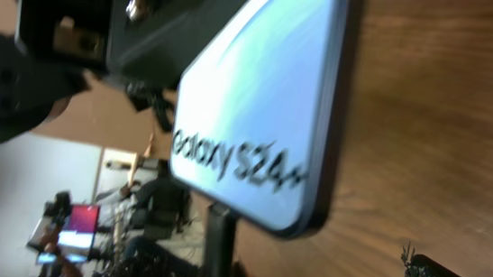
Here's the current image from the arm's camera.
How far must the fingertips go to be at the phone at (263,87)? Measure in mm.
59 millimetres.
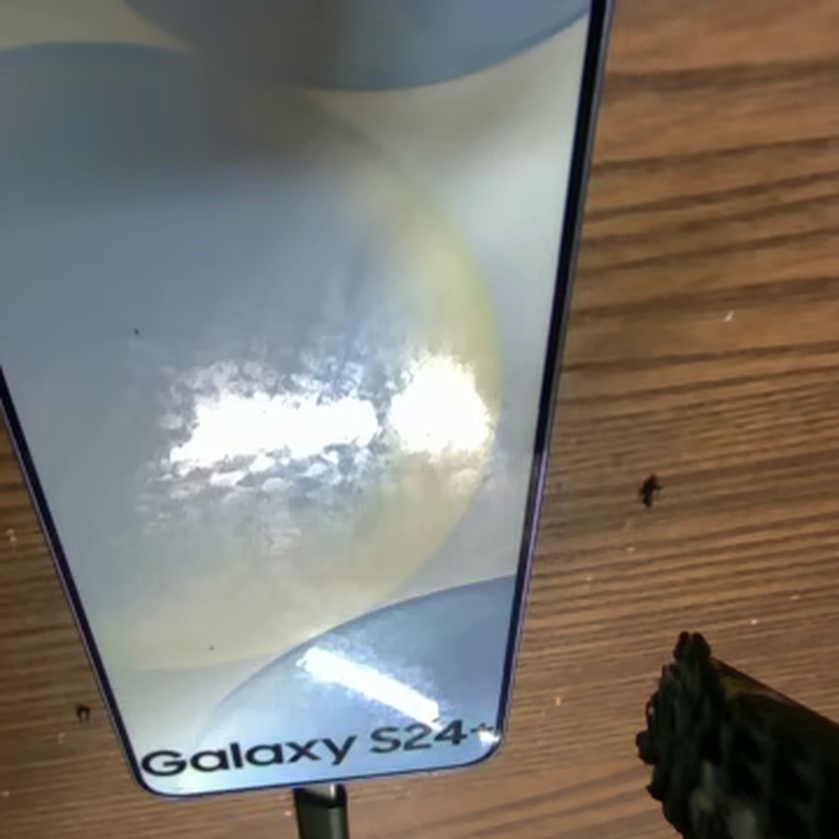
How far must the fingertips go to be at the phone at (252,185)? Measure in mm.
61 millimetres.
